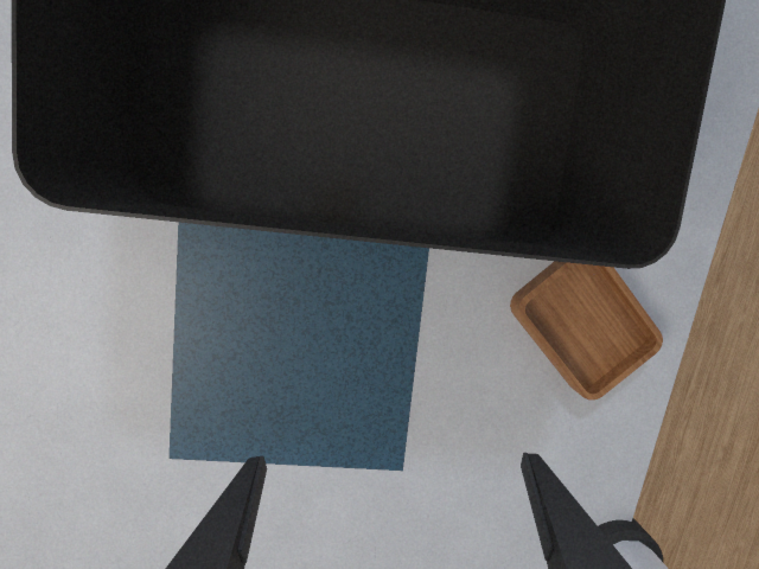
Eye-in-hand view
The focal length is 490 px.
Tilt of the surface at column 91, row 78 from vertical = 0 deg
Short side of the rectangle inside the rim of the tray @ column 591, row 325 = 3.4 inches
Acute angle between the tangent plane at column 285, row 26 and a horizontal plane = 0 deg
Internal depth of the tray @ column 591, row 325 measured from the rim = 0.6 inches
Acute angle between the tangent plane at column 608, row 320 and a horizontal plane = 0 deg
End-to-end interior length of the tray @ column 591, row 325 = 4.7 inches
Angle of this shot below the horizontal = 80 deg
